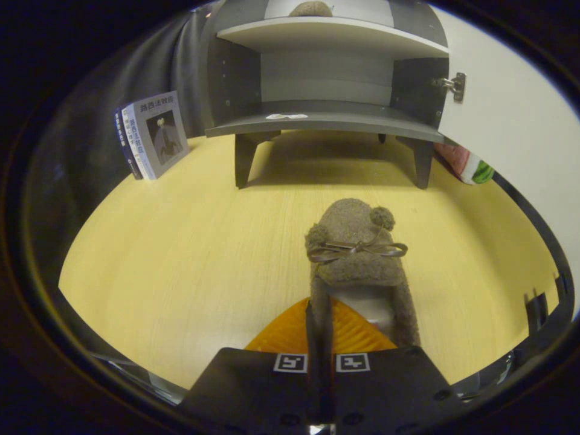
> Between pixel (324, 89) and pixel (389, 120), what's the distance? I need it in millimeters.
Best guess: 250 mm.
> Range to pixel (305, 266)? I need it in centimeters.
20.4 cm, roughly.
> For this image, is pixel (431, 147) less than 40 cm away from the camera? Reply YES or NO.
YES
